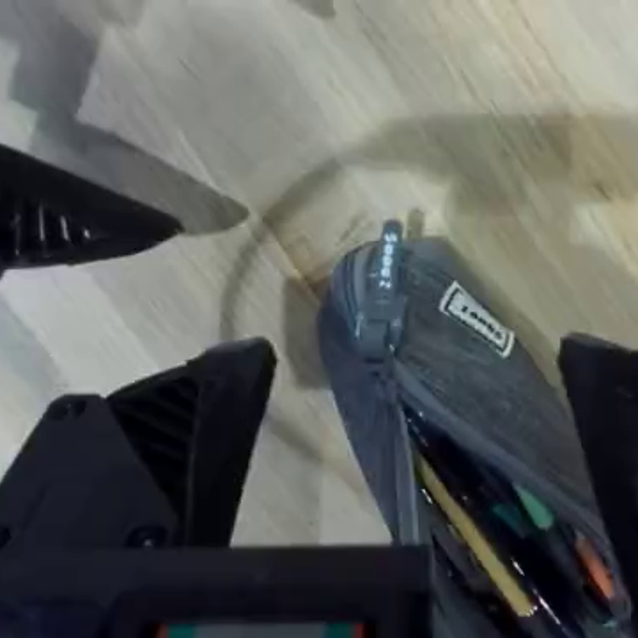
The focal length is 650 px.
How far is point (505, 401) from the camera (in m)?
0.251
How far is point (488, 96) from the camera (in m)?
0.304
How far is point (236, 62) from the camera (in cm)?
30.7
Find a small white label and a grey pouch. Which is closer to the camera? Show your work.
Small white label: pixel (461, 307), depth ≈ 28.0 cm
Grey pouch: pixel (422, 353), depth ≈ 24.7 cm
Depths: 24.7 < 28.0
Closer to the camera: grey pouch
